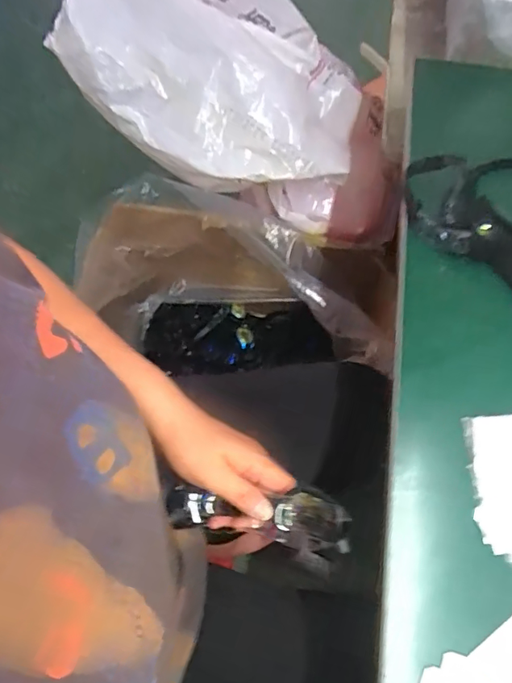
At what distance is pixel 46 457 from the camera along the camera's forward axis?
0.836 ft

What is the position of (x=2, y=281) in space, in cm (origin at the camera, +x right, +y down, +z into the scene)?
(-12.8, -2.8, 27.4)

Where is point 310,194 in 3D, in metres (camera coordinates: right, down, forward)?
(0.104, -0.256, 0.924)

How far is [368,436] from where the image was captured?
0.568 metres

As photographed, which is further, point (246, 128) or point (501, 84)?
point (246, 128)

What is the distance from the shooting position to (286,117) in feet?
2.721

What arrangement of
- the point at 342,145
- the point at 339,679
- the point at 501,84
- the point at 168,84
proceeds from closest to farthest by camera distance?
the point at 339,679, the point at 501,84, the point at 168,84, the point at 342,145

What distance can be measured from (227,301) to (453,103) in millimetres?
587

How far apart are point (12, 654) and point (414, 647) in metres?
0.250

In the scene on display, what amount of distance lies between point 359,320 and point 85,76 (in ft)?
1.789

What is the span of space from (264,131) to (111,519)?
0.683 metres

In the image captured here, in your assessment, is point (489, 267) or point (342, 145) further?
point (342, 145)

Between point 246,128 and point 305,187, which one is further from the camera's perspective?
point 305,187

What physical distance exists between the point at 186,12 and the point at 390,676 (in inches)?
35.57

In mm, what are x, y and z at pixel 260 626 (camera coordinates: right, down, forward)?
(4, 350, 555)

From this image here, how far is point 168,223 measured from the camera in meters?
0.963

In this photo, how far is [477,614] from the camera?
0.304 metres

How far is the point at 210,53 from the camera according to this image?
2.672 feet

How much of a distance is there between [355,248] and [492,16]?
40.6 centimetres

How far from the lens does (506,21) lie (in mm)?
540

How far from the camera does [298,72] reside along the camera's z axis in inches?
34.08

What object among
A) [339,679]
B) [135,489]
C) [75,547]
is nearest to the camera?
[75,547]

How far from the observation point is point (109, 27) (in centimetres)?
80.7
